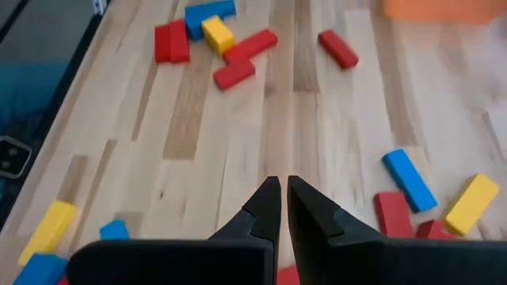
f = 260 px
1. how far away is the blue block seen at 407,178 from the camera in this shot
11.9 inches, roughly.
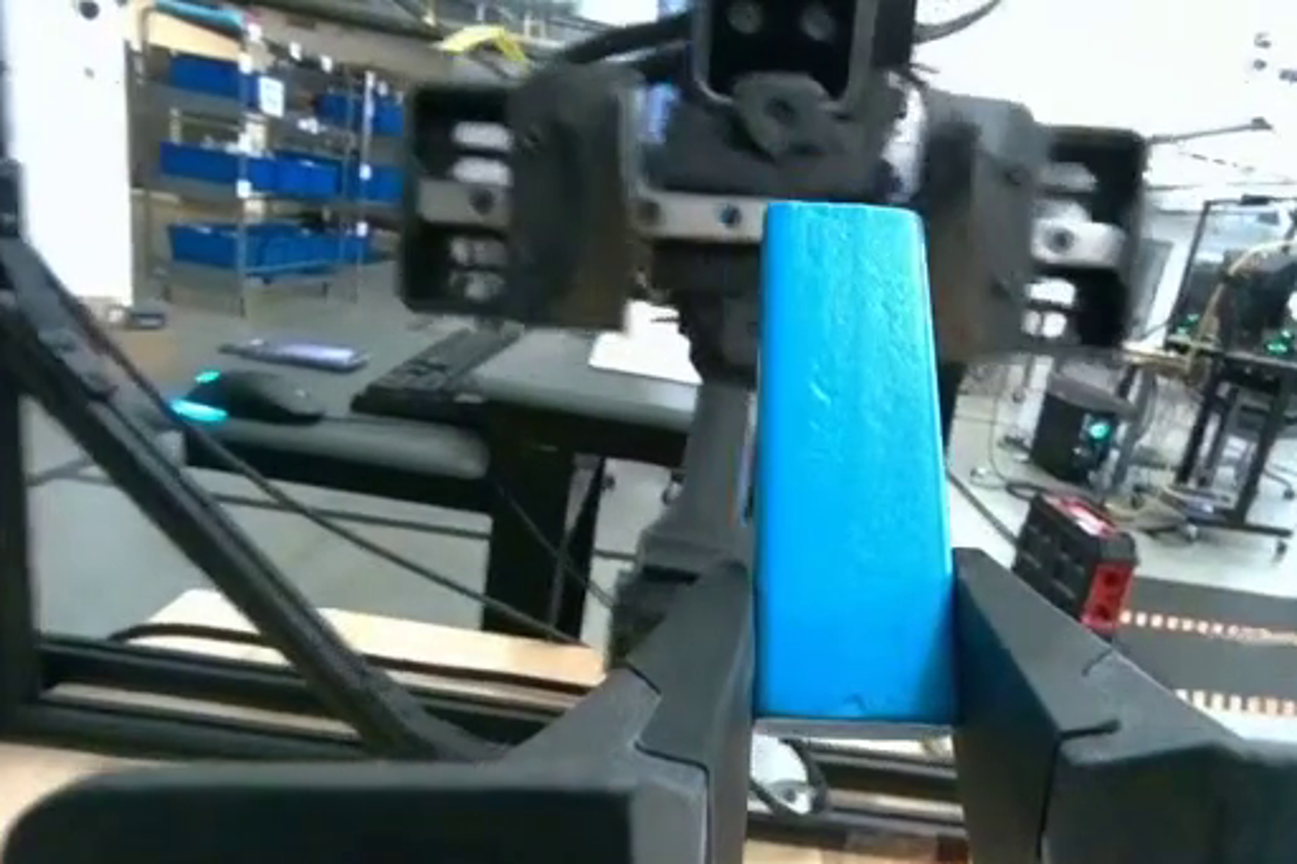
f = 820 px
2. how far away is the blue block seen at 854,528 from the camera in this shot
4.1 inches, roughly.
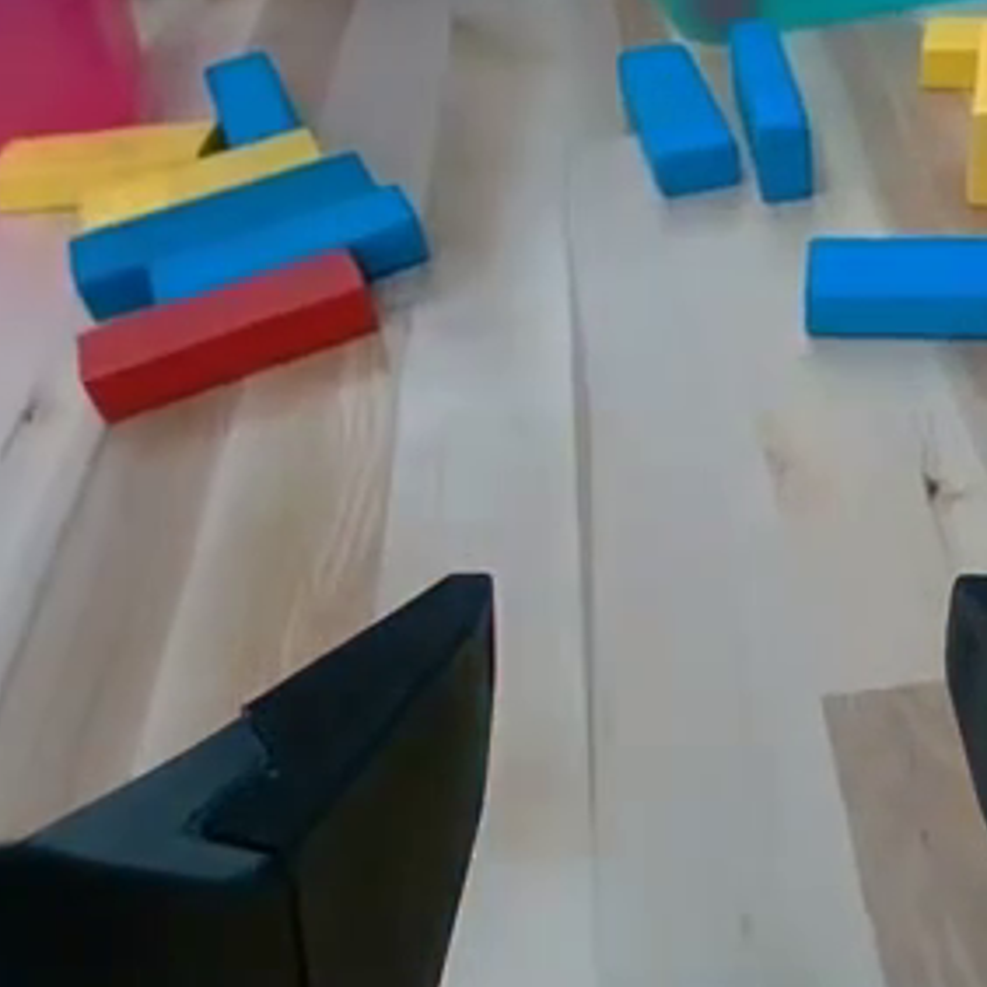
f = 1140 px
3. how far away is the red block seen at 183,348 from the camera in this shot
11.5 inches, roughly.
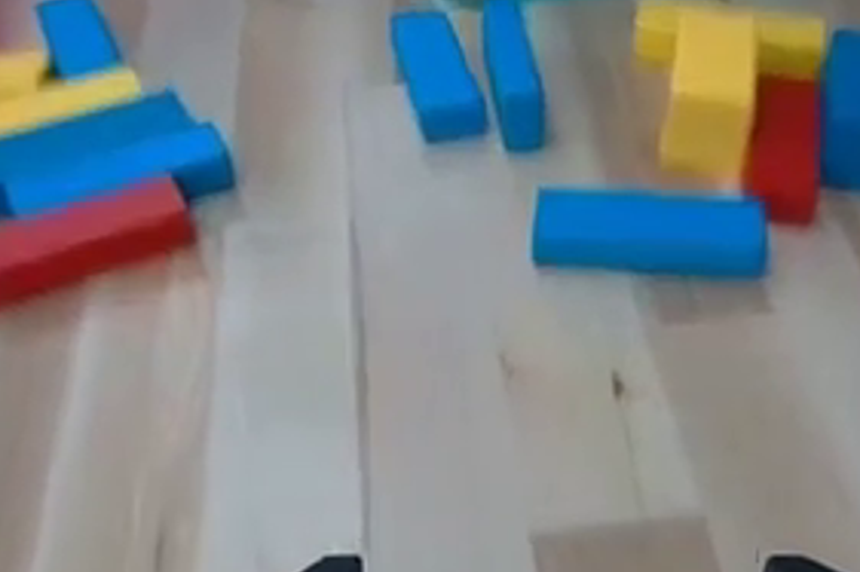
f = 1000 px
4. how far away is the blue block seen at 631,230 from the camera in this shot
12.6 inches, roughly.
